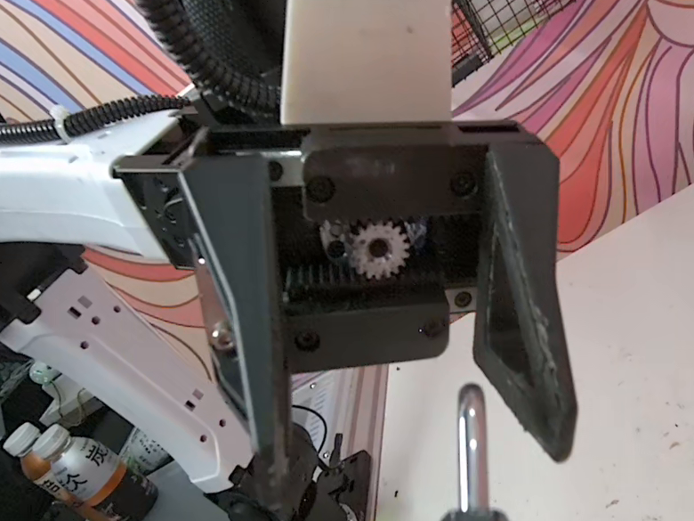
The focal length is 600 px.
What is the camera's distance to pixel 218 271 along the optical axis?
0.454 ft

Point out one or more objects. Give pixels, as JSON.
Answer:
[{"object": "shackle", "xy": [470, 448]}]

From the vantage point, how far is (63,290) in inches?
18.65

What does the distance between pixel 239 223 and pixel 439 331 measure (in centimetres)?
7.5

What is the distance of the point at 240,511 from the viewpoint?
51.7 centimetres

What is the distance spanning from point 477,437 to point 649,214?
64.7 cm

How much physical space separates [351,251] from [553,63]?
1.862 ft

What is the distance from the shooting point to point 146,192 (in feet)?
0.97

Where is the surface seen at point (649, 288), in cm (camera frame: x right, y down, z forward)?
(30.6, 2.6, 56.0)

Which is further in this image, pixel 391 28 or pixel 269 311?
pixel 391 28

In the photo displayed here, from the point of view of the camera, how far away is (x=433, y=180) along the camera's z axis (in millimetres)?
168

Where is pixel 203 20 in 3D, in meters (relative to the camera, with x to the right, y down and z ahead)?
(-0.047, -0.078, 0.225)

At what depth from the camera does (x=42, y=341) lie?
462 mm

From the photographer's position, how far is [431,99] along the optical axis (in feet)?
0.56

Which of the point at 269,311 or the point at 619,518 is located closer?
the point at 269,311

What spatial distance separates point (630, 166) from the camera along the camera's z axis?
2.284 feet

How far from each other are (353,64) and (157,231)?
0.553 ft

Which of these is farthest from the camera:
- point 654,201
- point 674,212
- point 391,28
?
point 654,201
